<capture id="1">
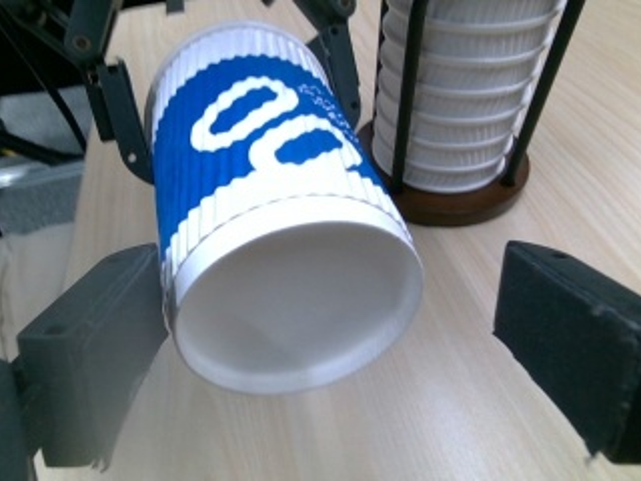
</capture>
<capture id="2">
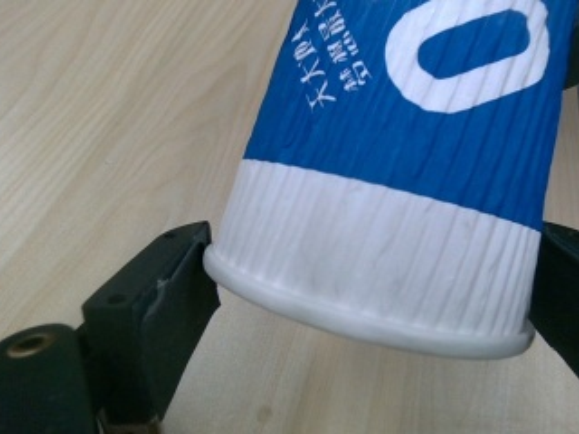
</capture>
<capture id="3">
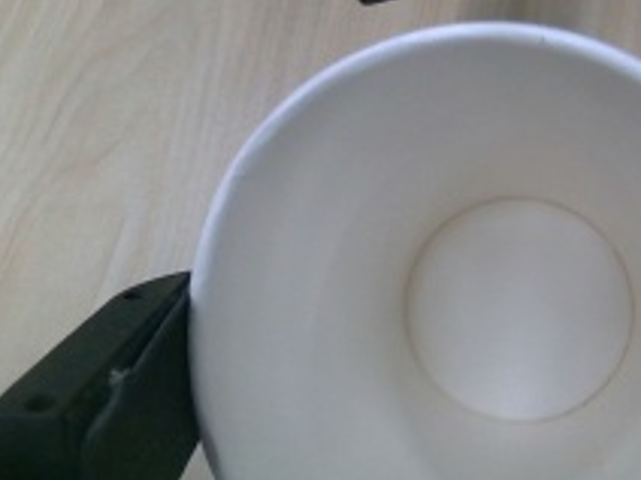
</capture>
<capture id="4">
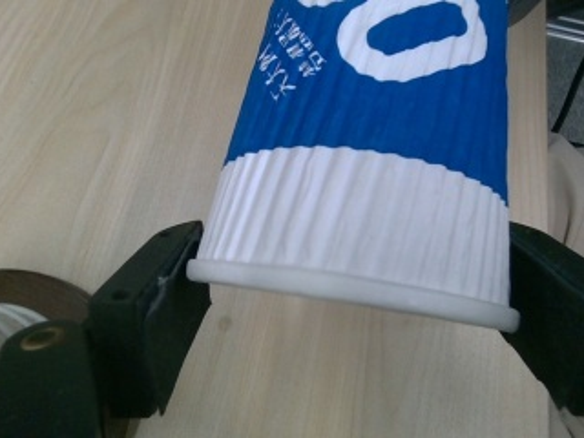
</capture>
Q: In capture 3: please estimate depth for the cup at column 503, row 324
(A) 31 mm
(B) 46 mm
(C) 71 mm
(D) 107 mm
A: (D)
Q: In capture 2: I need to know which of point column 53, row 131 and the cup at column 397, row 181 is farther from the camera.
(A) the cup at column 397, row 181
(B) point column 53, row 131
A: (B)
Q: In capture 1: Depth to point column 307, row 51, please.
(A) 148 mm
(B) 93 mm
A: (A)
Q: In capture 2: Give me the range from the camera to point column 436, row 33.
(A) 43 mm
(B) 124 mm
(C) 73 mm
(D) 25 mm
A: (C)
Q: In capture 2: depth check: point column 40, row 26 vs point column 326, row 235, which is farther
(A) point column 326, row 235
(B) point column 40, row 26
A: (B)
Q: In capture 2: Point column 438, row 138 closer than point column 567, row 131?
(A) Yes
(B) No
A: (A)
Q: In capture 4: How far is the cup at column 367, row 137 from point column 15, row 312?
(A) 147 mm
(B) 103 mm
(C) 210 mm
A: (A)
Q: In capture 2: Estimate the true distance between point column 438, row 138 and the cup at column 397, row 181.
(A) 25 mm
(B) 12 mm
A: (B)
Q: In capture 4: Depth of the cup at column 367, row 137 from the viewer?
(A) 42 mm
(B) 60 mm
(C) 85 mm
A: (B)
